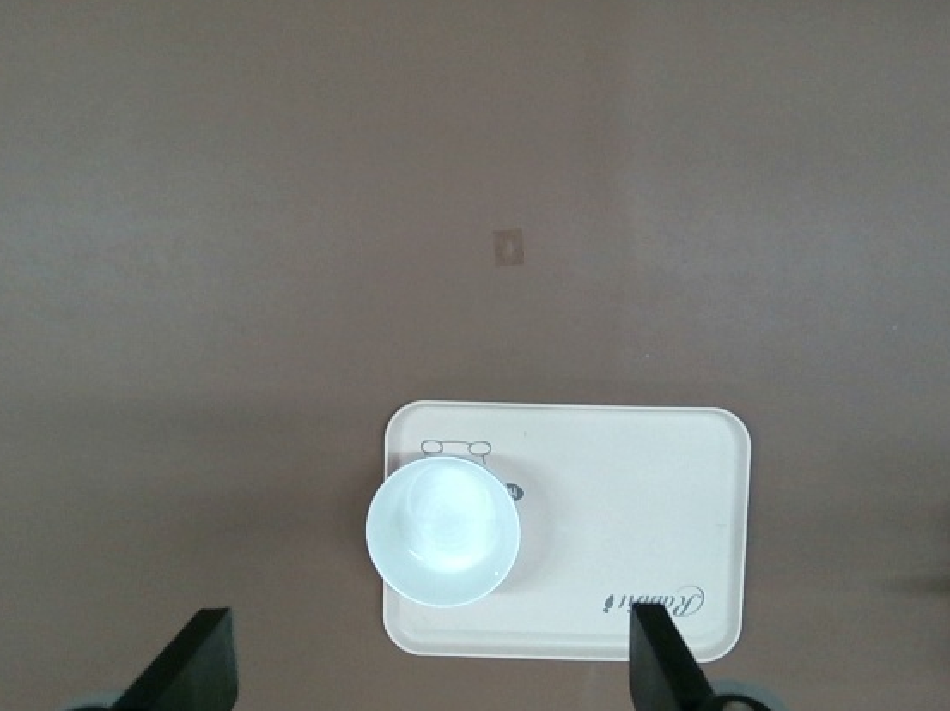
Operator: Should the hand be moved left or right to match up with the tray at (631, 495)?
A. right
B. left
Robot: A
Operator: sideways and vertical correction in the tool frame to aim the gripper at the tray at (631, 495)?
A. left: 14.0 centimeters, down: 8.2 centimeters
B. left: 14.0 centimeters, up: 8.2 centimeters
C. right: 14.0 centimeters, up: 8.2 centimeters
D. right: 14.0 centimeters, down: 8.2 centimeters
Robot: D
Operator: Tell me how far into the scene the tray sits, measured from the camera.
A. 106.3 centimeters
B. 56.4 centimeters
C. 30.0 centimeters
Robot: B
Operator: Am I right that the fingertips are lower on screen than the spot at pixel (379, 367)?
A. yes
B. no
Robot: A
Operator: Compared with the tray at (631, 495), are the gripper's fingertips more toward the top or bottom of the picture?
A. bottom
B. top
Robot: A
